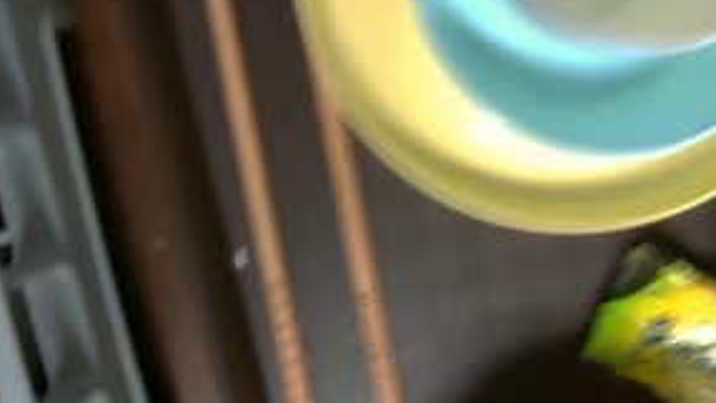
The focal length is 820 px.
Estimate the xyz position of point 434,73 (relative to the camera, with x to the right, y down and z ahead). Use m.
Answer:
(0.025, -0.042, 0.277)

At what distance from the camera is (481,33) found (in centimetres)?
27.2

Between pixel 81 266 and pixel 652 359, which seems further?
pixel 652 359

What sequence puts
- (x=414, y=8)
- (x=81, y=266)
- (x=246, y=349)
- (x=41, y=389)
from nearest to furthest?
1. (x=41, y=389)
2. (x=81, y=266)
3. (x=414, y=8)
4. (x=246, y=349)

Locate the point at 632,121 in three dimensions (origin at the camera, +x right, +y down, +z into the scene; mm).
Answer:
(86, -25, 261)

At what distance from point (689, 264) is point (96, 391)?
20.5cm

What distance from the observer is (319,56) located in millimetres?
283

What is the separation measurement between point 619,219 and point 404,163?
7.6 centimetres

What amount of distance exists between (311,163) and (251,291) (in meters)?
0.051

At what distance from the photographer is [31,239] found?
0.230 meters

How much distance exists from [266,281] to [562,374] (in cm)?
11.2

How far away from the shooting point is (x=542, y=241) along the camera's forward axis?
0.290m

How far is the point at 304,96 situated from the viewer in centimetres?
28.5

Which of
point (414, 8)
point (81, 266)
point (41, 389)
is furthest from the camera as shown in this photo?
point (414, 8)

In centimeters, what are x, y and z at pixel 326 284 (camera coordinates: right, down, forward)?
(-1.1, 3.0, 29.0)

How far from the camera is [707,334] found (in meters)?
0.286

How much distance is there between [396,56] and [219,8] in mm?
64

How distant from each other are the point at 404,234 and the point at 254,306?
0.060 metres

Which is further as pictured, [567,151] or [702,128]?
[567,151]

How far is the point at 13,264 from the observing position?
22.1 cm

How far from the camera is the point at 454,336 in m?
0.292

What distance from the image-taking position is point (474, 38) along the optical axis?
0.886 ft

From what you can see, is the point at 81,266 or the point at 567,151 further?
the point at 567,151
